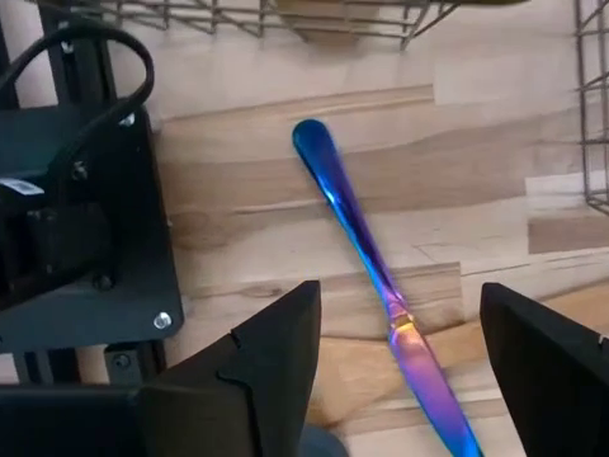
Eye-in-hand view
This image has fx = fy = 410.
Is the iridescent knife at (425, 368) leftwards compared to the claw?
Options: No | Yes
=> No
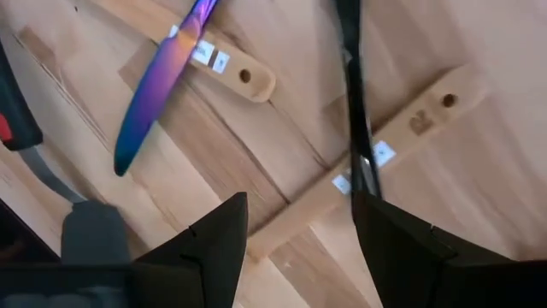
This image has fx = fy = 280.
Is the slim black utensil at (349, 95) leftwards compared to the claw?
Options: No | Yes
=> No
